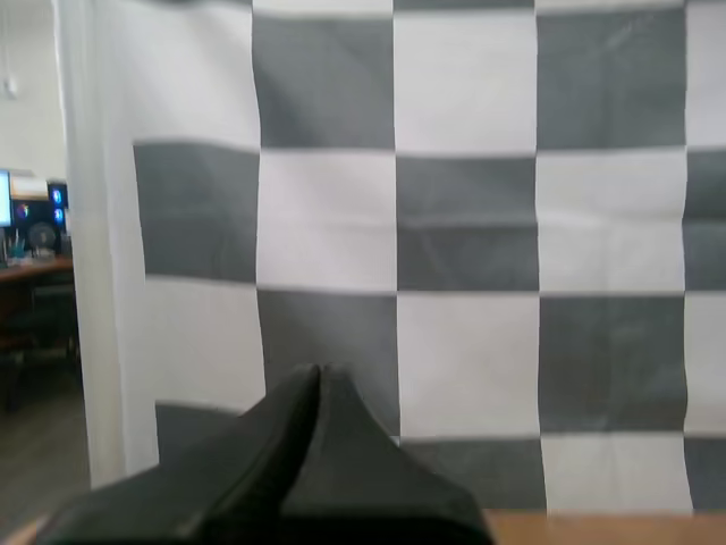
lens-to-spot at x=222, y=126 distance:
0.506 m.
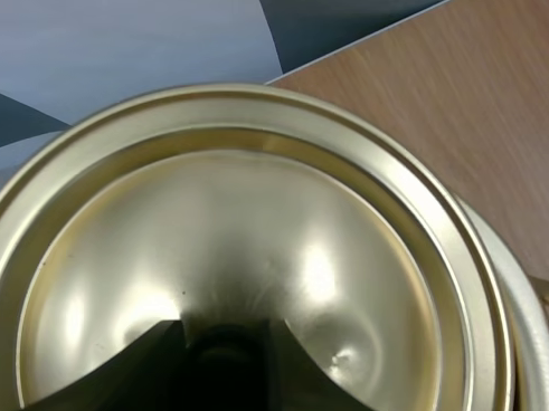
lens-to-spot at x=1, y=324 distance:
0.135 m.
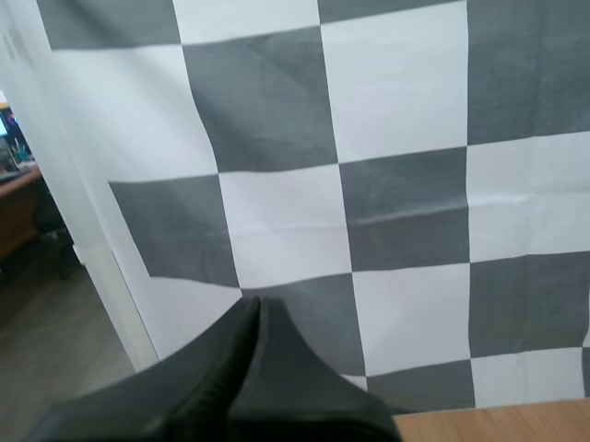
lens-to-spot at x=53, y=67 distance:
0.426 m.
